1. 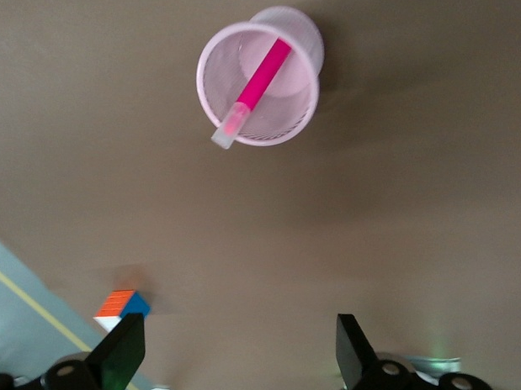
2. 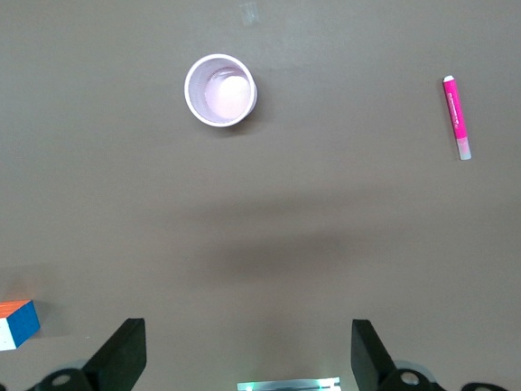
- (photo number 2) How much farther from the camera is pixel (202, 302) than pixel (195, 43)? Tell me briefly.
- Close to 104 millimeters.
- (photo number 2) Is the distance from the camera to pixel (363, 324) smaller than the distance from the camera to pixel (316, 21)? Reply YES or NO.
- YES
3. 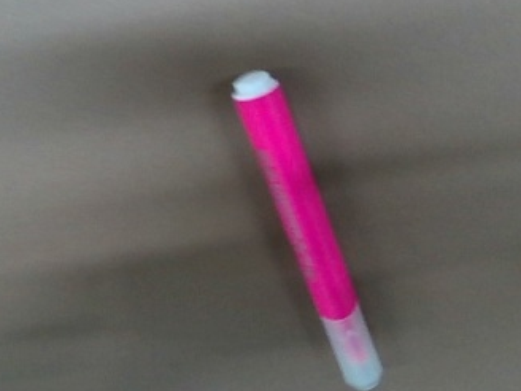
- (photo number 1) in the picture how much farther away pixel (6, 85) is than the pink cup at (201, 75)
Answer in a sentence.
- Pixel (6, 85) sits 162 millimeters further back.
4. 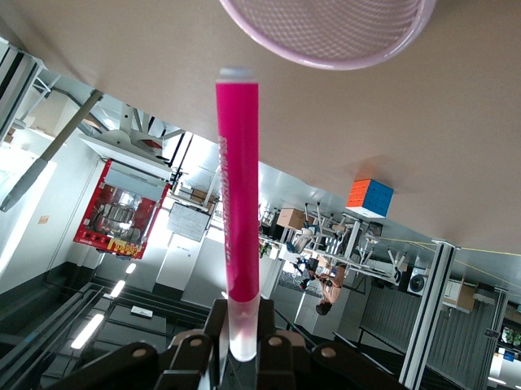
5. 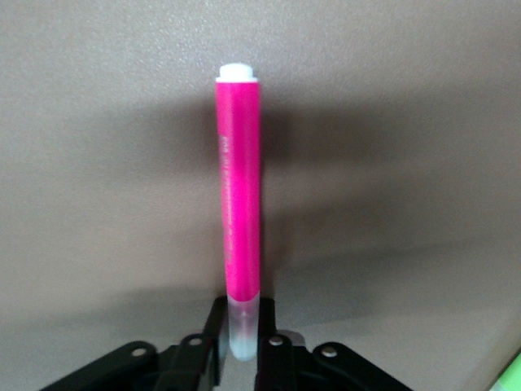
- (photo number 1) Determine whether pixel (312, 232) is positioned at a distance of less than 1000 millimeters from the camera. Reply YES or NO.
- YES
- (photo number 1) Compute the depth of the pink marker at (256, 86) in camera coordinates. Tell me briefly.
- Approximately 259 millimeters.
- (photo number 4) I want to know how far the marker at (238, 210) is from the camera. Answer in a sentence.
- The camera is 117 millimeters from the marker at (238, 210).
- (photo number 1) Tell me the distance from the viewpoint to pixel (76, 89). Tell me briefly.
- 381 millimeters or so.
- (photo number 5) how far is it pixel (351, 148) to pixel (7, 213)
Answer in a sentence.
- I'd say 150 millimeters.
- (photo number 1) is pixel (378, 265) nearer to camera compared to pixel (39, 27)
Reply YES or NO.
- NO
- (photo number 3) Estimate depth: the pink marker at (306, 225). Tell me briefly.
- Roughly 223 millimeters.
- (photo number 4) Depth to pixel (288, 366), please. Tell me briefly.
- 102 millimeters from the camera.
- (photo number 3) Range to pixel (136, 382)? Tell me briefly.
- About 250 millimeters.
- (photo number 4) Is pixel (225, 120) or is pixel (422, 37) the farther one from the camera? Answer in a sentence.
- My answer is pixel (422, 37).
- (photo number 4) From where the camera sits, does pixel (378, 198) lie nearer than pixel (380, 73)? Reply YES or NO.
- NO
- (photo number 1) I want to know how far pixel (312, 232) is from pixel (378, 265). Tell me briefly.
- ~103 millimeters
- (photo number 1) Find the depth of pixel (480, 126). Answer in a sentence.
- The camera is 306 millimeters from pixel (480, 126).
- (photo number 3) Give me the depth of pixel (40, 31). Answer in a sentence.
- That's 197 millimeters.
